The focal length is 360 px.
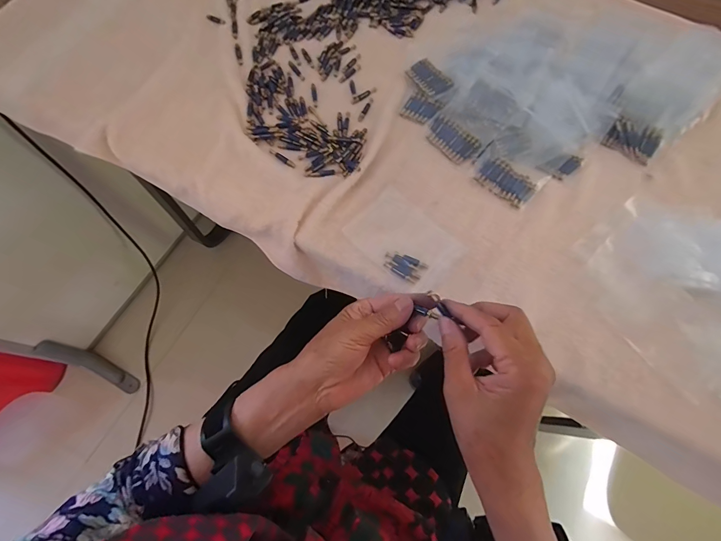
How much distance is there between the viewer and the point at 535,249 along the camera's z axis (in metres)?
0.404

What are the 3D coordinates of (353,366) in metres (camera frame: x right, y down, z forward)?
(-0.005, 0.077, 0.295)

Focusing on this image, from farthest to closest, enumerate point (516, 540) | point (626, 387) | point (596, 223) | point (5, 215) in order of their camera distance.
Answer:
point (5, 215) → point (596, 223) → point (626, 387) → point (516, 540)

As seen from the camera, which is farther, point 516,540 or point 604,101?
point 604,101

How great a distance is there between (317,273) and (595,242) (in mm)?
321

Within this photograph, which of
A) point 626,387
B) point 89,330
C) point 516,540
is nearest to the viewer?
point 516,540

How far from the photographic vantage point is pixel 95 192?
3.172ft

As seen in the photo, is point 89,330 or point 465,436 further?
point 89,330

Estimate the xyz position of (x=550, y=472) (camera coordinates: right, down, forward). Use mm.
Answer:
(513, 545, 979)

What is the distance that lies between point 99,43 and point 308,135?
0.323 m

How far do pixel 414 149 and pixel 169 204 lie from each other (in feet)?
2.586

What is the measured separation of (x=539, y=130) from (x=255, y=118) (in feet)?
1.172

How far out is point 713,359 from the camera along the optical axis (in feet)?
1.148

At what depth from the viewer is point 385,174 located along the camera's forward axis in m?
0.439

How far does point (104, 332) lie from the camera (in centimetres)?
113.4

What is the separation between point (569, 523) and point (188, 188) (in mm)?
1194

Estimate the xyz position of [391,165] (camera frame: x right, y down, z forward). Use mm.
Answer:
(38, -128, 444)

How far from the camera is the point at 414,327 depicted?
1.014 feet

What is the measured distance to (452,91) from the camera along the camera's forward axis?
1.557 ft

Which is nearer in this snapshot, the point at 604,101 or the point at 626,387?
the point at 626,387

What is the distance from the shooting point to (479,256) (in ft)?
1.314

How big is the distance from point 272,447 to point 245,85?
1.470ft

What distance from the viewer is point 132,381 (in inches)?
42.93
